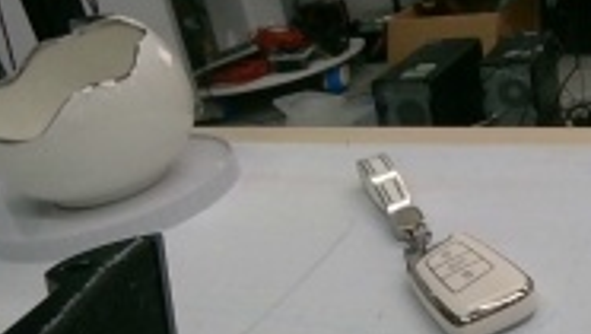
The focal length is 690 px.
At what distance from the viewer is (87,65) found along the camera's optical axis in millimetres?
521

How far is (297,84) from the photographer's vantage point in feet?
10.160

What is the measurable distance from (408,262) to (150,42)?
23.5 centimetres

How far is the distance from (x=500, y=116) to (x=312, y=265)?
1.543m

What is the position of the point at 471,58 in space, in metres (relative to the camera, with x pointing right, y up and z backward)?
(0.484, 0.298, -1.875)

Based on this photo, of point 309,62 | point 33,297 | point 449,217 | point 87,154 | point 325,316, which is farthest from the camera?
point 309,62

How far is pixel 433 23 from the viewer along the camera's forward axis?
260.1 centimetres

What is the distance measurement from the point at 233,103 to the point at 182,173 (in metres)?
2.678

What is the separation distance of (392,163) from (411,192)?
2.1cm

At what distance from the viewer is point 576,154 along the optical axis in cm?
39.8

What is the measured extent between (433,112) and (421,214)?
4.581 feet

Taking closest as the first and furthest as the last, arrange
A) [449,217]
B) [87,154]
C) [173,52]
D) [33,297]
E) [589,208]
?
1. [589,208]
2. [449,217]
3. [33,297]
4. [87,154]
5. [173,52]

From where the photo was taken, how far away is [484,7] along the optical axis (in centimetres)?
264.9

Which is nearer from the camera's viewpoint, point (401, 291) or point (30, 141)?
point (401, 291)

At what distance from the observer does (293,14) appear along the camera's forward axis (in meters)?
3.580

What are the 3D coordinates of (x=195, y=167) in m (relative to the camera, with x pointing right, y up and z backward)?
(-0.065, -0.001, -0.494)

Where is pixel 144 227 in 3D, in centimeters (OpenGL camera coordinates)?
(-8.8, -3.7, -43.8)

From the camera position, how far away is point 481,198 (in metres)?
0.376

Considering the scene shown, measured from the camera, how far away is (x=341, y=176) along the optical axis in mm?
455

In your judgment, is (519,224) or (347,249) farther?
(347,249)

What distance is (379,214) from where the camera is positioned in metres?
0.389

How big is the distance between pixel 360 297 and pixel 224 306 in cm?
6.8

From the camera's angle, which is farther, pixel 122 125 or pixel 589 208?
pixel 122 125
